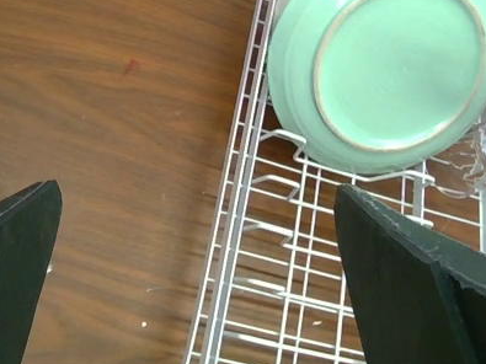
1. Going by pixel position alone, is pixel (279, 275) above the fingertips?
no
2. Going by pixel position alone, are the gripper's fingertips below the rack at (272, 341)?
no
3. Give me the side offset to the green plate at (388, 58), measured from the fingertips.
right: 13.5 cm
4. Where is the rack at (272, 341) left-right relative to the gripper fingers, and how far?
right: 5.1 cm
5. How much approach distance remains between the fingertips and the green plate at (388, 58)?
roughly 19.3 cm
